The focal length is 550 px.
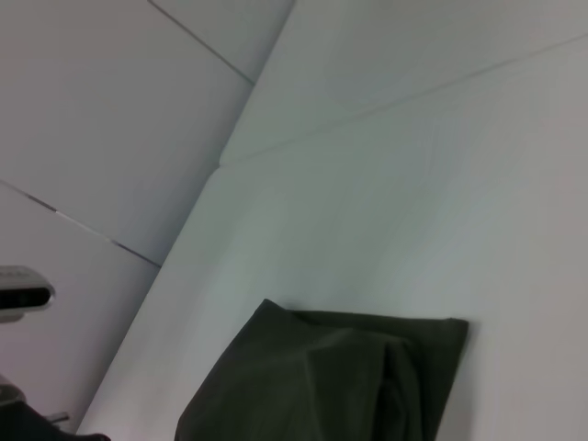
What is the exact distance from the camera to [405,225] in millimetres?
499

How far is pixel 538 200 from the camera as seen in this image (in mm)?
398

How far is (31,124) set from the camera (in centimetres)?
91.3

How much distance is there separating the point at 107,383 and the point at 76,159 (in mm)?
375

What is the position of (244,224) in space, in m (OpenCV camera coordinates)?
(-0.077, 0.002, 0.782)

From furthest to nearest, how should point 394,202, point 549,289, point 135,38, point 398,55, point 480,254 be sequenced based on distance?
1. point 135,38
2. point 398,55
3. point 394,202
4. point 480,254
5. point 549,289

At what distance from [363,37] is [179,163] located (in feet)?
1.408

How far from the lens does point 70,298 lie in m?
0.940

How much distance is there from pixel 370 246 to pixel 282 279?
136 millimetres

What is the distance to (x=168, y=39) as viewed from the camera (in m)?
1.039

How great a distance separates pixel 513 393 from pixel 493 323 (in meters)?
0.051

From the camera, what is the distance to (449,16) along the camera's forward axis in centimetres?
64.2

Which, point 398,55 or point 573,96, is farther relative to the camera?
point 398,55

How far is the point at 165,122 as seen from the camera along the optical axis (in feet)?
3.403

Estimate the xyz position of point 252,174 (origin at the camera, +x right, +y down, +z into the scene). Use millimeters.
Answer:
(-74, -76, 865)

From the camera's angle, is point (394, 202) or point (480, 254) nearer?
point (480, 254)

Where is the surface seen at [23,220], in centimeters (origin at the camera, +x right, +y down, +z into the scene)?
(-44.6, -0.3, 90.9)

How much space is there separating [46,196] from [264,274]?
474 mm

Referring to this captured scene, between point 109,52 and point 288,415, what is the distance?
77.2cm

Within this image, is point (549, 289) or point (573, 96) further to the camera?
point (573, 96)

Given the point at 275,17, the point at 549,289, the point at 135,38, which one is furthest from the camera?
the point at 275,17

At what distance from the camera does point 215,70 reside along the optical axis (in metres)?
1.094

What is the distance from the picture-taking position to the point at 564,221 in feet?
1.220
